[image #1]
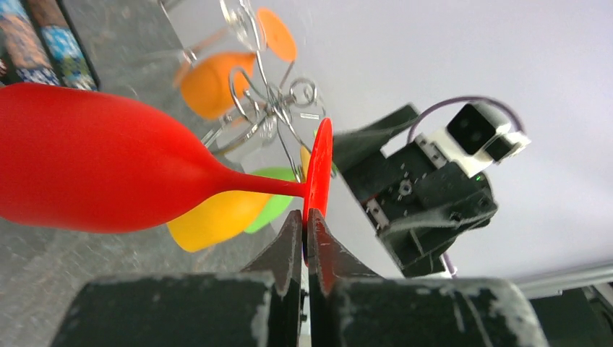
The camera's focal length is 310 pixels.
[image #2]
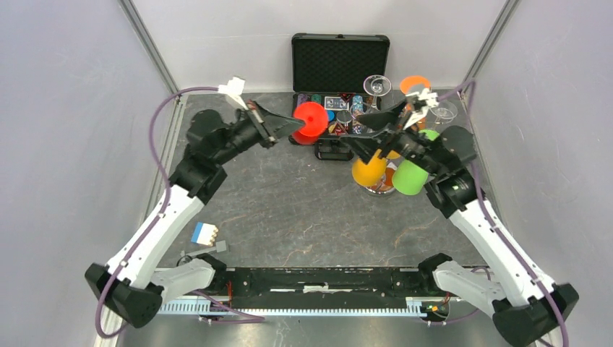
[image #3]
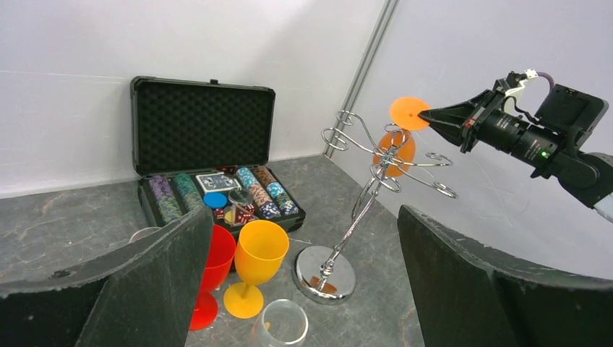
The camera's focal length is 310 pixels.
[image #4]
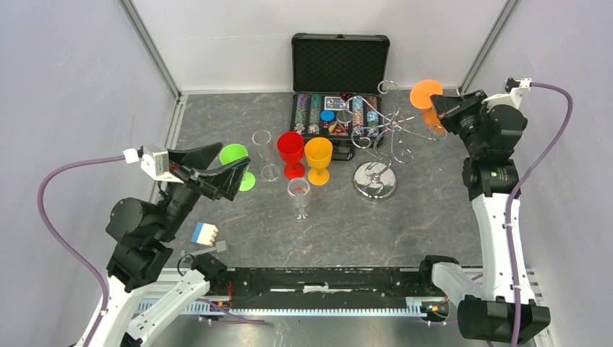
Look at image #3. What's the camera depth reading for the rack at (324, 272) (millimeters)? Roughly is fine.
659 millimetres
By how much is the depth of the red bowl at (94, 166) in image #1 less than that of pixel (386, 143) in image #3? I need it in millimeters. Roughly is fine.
441 millimetres
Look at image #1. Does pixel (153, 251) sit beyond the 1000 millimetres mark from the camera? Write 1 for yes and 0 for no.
0
